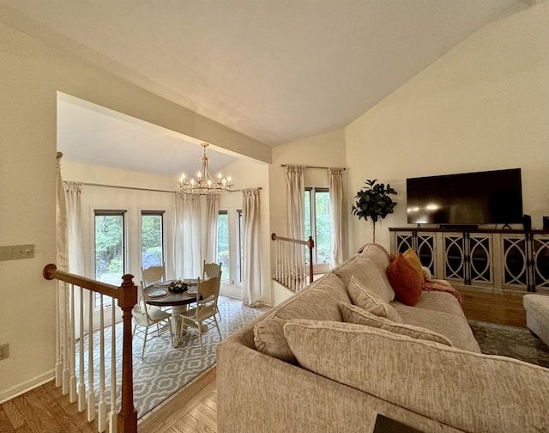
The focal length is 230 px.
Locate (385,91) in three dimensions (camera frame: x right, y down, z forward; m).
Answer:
(2.01, -2.26, 4.21)

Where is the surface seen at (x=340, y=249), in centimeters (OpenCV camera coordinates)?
(135, 67, 473)

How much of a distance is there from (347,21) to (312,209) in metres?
3.15

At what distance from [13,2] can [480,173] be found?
17.8ft

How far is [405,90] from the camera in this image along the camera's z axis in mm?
4316

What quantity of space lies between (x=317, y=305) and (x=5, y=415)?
222cm

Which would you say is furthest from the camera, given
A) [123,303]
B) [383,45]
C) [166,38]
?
[383,45]

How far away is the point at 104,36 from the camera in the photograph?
185 centimetres

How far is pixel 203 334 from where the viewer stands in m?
3.54

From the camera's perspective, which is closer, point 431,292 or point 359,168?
point 431,292

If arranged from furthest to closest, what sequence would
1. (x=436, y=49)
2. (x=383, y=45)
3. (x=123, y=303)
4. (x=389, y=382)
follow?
(x=436, y=49) > (x=383, y=45) > (x=123, y=303) > (x=389, y=382)

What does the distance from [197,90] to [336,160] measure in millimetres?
3205

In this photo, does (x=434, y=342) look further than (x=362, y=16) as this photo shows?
No

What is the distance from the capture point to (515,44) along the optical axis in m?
3.46

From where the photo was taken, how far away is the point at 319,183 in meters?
4.86

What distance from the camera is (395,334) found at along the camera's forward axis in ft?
2.65

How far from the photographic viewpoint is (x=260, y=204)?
4641 mm

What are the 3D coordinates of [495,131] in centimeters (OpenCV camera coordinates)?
(344, -133, 363)

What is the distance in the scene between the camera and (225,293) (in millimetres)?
5406

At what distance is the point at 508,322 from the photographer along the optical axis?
2.68 m

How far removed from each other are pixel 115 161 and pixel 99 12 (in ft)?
8.91

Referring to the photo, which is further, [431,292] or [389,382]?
[431,292]

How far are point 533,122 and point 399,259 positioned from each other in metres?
3.27
